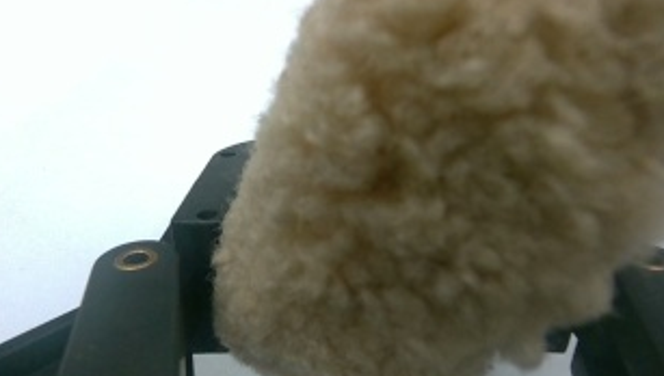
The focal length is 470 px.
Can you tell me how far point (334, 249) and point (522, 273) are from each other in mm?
26

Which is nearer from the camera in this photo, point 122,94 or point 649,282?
point 649,282

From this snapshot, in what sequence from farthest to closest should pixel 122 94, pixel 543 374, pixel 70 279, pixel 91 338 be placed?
pixel 122 94 → pixel 70 279 → pixel 543 374 → pixel 91 338

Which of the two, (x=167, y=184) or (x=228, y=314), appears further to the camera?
(x=167, y=184)

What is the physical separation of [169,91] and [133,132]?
0.88 inches

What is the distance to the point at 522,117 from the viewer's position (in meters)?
0.057

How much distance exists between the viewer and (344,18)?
0.062 meters

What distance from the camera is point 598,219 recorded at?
2.36 inches

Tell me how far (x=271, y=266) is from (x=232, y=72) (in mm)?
129

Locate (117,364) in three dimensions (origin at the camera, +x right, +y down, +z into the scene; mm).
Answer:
(-27, 22, 58)

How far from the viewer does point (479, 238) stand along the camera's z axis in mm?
63

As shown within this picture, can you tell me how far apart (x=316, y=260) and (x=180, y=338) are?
2.2cm

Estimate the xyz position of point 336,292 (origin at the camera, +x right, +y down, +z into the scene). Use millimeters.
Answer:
(1, 16, 69)

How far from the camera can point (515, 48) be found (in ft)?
0.182

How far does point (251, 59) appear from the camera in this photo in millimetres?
189

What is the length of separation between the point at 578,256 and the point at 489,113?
0.023 meters

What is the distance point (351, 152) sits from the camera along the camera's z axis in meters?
0.064

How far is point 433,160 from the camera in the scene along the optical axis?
62 mm

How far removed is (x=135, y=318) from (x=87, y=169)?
11.1cm

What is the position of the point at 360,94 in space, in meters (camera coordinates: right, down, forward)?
(0.004, -0.012, 0.062)

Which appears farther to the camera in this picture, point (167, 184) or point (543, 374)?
point (167, 184)

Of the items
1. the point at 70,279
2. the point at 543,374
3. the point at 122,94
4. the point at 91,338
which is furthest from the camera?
the point at 122,94

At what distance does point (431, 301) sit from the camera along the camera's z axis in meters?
0.067
